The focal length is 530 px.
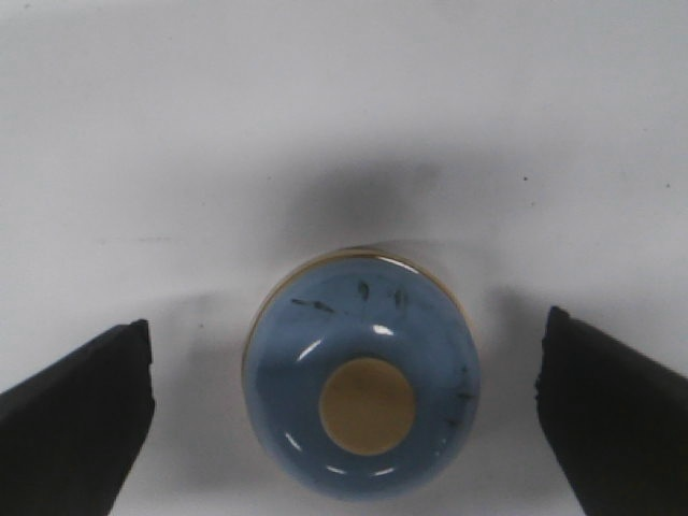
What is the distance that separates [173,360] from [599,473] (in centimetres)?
11.5

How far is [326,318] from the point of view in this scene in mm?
120

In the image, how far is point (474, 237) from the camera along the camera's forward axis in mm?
160

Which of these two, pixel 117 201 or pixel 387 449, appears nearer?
pixel 387 449

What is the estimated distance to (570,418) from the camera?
91 millimetres

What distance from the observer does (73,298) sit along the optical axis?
0.508 feet

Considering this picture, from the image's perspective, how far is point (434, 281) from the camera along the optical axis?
158 millimetres

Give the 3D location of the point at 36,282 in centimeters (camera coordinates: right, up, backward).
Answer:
(-9.0, -1.4, -15.5)

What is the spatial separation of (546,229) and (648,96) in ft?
0.17

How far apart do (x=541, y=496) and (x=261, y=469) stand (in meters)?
0.08

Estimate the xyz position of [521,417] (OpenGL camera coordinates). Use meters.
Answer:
(0.053, -0.055, -0.158)

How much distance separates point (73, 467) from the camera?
3.04 inches

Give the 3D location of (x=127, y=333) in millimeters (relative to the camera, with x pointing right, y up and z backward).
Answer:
(-39, -18, -94)

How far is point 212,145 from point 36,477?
0.350 ft

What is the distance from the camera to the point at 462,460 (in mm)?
157

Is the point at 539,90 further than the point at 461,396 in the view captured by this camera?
Yes

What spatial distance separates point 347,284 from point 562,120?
89 millimetres

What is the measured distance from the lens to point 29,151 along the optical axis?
157mm

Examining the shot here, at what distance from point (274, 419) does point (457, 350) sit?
4.5cm

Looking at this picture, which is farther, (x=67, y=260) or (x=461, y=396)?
(x=67, y=260)

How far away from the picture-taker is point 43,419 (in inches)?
2.82
